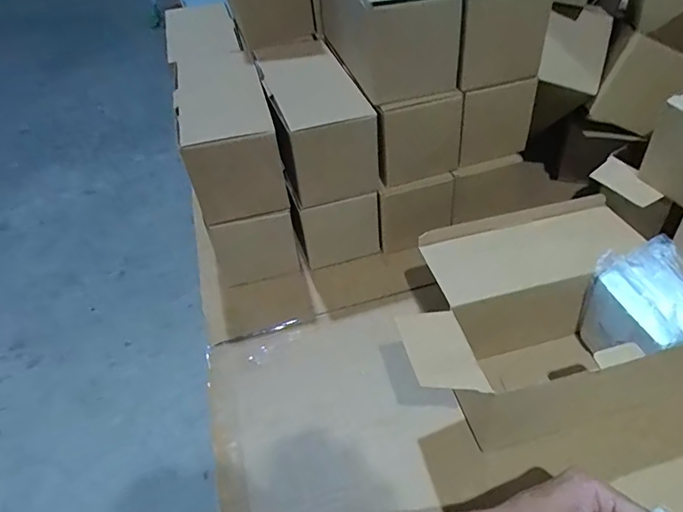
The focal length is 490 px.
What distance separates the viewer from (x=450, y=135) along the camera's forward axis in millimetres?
557

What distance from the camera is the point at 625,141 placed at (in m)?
0.58

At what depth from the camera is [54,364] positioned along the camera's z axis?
153.4 centimetres

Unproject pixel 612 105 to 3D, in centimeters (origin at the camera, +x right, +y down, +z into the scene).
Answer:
(32.4, -17.9, 56.4)

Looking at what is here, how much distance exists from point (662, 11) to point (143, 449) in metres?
1.41

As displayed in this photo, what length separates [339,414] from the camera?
479 mm

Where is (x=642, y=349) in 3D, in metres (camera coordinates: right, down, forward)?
(0.244, 0.076, 0.381)

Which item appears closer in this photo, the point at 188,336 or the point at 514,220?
the point at 514,220

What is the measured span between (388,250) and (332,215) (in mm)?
100

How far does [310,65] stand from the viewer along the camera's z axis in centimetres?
61.9

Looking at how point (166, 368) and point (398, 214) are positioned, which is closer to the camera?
point (398, 214)

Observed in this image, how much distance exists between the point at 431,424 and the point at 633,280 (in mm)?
225

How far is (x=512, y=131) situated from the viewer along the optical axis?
57.2 cm

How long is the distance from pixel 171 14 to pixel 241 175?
0.40 metres

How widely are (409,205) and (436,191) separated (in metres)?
0.04

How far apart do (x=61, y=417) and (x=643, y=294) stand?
4.889ft

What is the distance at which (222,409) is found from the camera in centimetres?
49.3

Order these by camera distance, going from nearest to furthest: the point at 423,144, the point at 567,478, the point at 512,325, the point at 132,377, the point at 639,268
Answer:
the point at 567,478 → the point at 639,268 → the point at 512,325 → the point at 423,144 → the point at 132,377

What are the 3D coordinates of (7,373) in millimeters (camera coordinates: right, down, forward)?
(-948, 336, 1499)

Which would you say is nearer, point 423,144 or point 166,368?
point 423,144

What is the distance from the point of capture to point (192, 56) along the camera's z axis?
81.3 cm

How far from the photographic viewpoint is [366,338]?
0.53 m

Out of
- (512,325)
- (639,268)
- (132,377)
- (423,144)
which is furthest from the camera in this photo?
(132,377)
